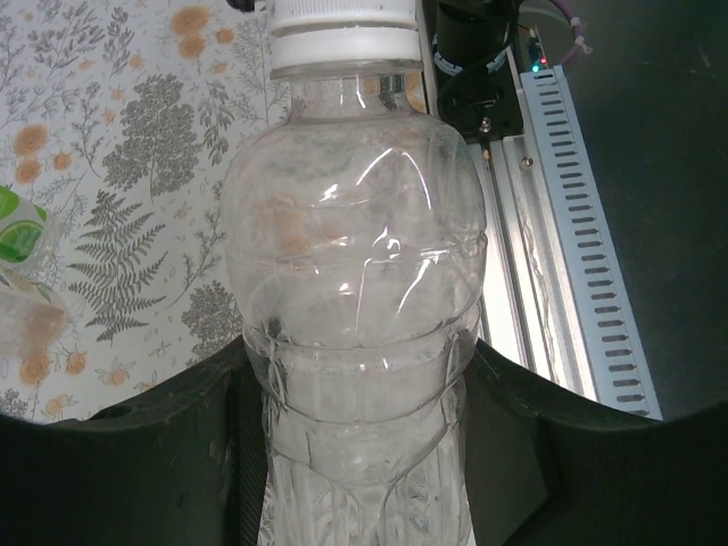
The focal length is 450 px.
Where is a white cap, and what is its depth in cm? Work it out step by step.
Pixel: (312, 31)
Edges: (270, 34), (416, 26)
Size in the image = √((416 - 270)² + (34 - 26)²) = 146 px
True size ≈ 2.9 cm
Depth = focal length · true size / size in the image = 450 · 2.9 / 146 = 8.9 cm
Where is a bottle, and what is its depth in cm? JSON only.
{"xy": [355, 209], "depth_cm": 8.6}
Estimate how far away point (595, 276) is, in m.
0.354
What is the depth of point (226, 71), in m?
0.476
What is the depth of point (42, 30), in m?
0.539
